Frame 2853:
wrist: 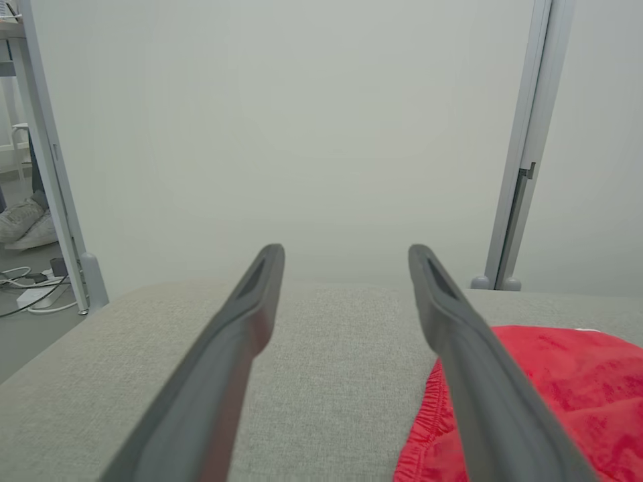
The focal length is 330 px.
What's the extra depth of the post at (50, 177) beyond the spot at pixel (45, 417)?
by 58.9 centimeters
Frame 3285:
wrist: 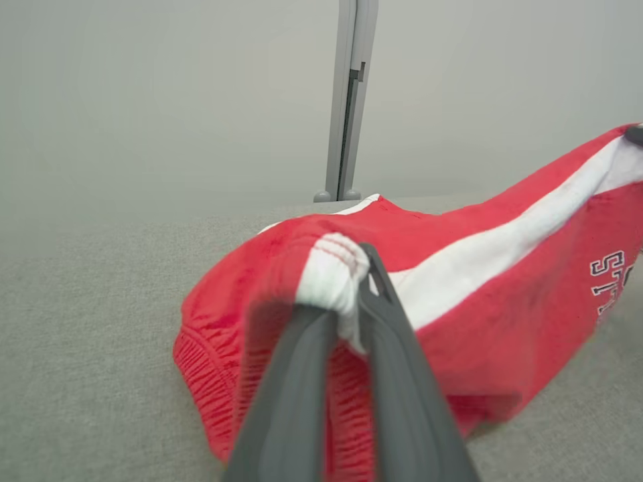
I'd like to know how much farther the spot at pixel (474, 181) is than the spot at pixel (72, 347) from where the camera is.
Looks like 60.1 centimeters.
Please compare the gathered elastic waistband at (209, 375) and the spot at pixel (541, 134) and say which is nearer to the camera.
The gathered elastic waistband at (209, 375), it seems.
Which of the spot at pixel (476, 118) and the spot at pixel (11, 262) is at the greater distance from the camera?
The spot at pixel (476, 118), it's more distant.
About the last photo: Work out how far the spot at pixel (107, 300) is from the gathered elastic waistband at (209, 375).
roughly 12.6 centimeters
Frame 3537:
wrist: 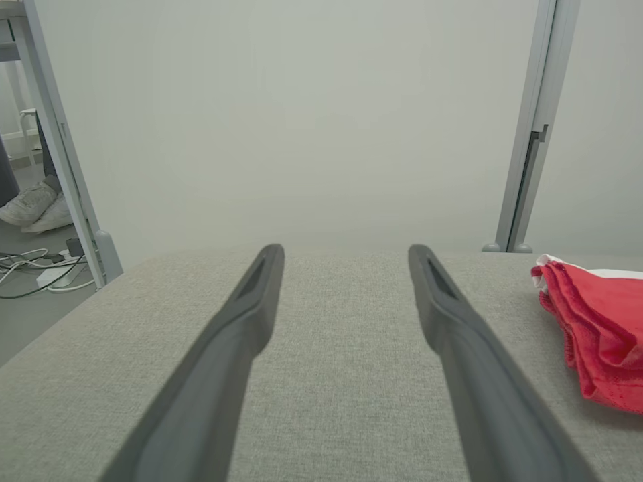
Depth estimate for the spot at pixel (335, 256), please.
Its depth is about 46.0 centimeters.
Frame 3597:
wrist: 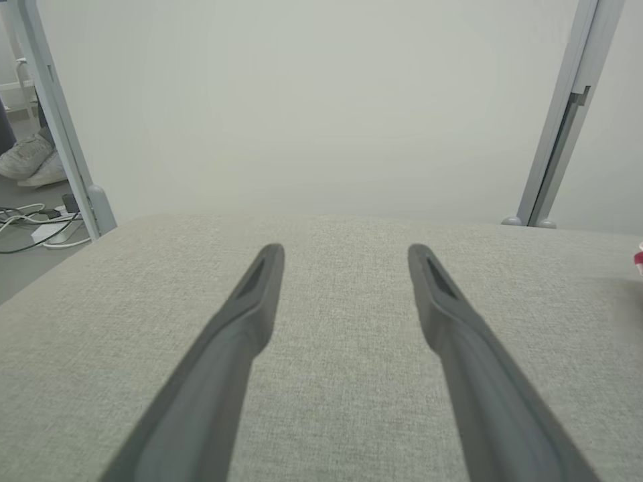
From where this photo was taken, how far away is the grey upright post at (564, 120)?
55.4 centimeters, roughly.
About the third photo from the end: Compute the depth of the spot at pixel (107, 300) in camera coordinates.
25.5 centimeters or so.
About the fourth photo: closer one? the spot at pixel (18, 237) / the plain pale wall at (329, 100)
The plain pale wall at (329, 100) is nearer.
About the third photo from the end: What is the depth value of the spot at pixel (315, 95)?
Roughly 60.6 centimeters from the viewpoint.
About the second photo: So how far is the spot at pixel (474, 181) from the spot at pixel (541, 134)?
About 21.1 centimeters, straight-line.
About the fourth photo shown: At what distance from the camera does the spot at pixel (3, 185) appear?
The depth is 160.4 centimeters.
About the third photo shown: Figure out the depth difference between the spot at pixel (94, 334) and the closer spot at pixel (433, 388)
Estimated 10.4 centimeters.
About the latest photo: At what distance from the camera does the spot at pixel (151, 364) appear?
22.6 centimeters from the camera.
